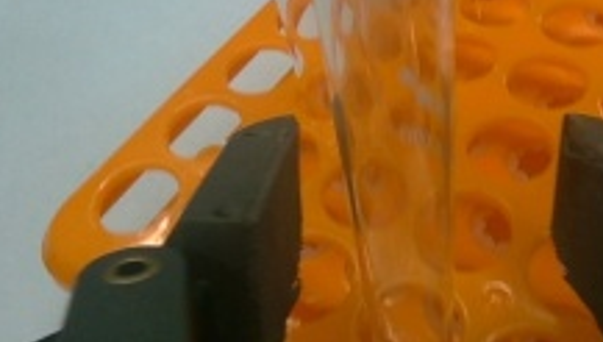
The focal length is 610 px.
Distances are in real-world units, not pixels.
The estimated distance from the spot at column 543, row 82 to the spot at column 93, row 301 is 4.3 inches.
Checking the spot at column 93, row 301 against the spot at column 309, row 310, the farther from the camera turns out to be the spot at column 309, row 310.
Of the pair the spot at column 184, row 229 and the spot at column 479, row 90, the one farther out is the spot at column 479, row 90.
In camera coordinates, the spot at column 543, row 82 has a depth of 5.4 inches.
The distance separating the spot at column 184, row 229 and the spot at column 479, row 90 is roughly 3.3 inches.
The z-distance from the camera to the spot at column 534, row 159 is 4.9 inches.
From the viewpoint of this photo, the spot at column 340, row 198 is 4.8 inches away.
